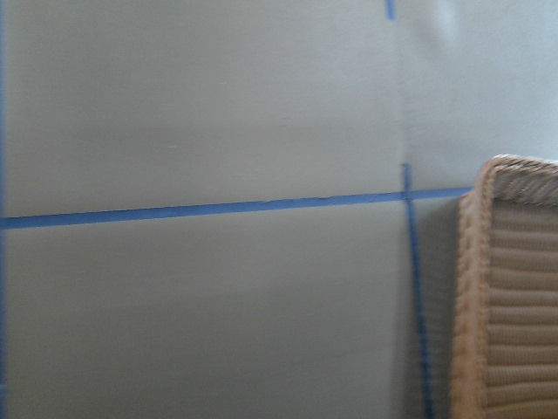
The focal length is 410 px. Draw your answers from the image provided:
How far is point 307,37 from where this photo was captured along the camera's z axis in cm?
44.0

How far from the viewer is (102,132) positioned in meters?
0.37

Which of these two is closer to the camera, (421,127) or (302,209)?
(302,209)

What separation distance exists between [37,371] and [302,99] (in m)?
0.35

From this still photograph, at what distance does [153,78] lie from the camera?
38.9 centimetres

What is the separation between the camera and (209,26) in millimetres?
411

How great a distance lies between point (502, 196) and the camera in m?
0.47

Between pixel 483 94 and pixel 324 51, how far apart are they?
213mm

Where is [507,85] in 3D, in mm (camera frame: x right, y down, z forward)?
(291, -161, 515)

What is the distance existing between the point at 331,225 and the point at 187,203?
0.15 meters

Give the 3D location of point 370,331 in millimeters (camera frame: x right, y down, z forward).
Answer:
(94, 124, 421)

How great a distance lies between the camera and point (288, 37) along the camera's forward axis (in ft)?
1.42

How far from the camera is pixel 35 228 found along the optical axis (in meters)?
0.35

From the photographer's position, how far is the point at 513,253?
0.48m

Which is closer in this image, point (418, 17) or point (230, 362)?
point (230, 362)

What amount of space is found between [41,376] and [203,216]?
7.51 inches

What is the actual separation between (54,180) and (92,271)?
87 mm

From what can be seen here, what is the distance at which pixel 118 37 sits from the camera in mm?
384

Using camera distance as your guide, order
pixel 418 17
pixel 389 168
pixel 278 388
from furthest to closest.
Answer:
pixel 418 17, pixel 389 168, pixel 278 388

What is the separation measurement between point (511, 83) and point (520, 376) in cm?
35.7

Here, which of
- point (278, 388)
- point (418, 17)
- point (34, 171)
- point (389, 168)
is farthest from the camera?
point (418, 17)

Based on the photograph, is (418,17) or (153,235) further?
(418,17)

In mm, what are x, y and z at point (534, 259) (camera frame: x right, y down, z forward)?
(306, 57, 486)
